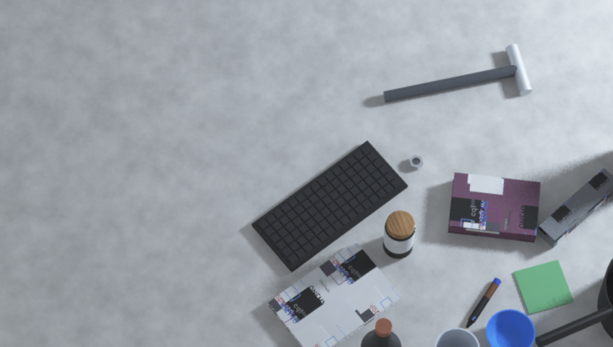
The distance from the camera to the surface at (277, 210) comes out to 3.69m.
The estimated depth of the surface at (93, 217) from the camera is 3.70m.
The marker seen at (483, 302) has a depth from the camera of 3.60m.
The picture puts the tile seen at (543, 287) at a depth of 3.63m.
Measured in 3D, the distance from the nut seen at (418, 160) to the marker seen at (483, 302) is 0.34m.
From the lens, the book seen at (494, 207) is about 3.67m away.
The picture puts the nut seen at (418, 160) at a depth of 3.75m.
